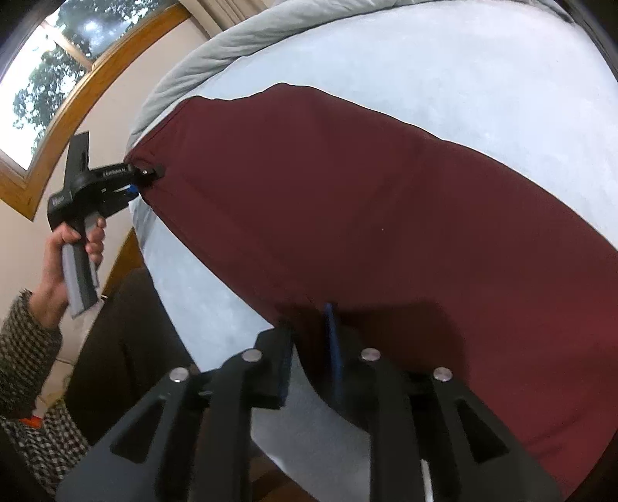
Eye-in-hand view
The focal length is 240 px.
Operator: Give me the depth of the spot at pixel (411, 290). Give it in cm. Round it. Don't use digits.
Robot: twelve centimetres
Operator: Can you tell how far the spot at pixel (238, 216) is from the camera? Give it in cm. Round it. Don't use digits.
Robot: eighteen centimetres
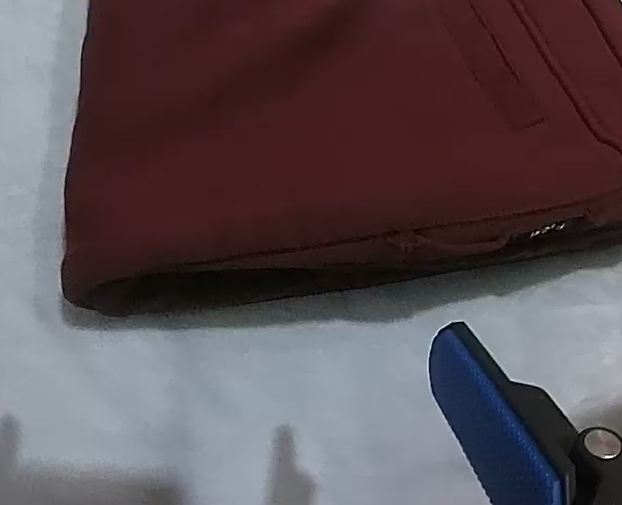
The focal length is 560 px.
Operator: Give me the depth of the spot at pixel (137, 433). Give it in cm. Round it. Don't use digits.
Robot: nineteen centimetres
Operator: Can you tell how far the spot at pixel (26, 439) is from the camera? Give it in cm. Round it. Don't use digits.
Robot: eighteen centimetres
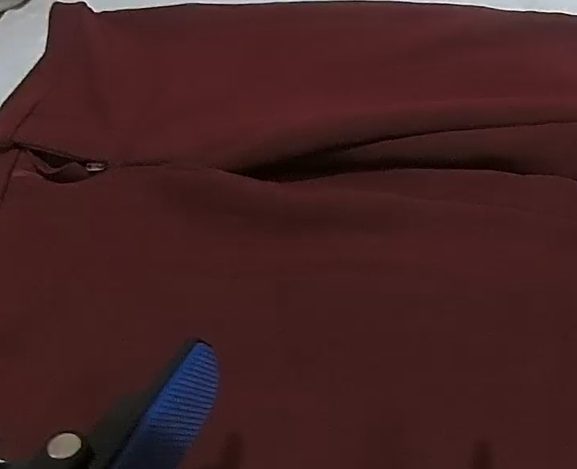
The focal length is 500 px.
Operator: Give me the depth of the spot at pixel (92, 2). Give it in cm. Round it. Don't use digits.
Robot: forty-seven centimetres
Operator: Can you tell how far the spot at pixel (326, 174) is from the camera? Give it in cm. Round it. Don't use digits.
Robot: twenty-seven centimetres
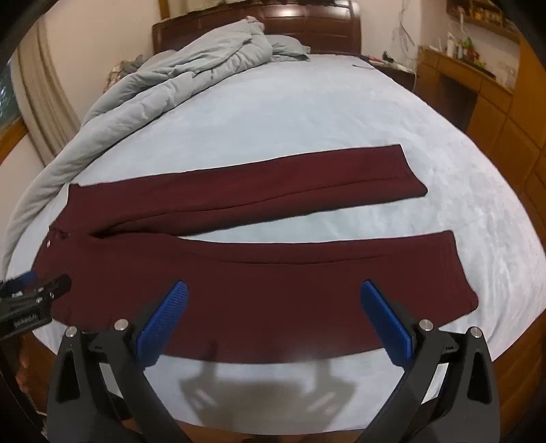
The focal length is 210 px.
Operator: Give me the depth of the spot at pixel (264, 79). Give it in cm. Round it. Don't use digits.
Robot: seventy-eight centimetres
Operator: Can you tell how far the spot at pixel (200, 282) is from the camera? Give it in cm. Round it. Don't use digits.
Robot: twenty-three centimetres
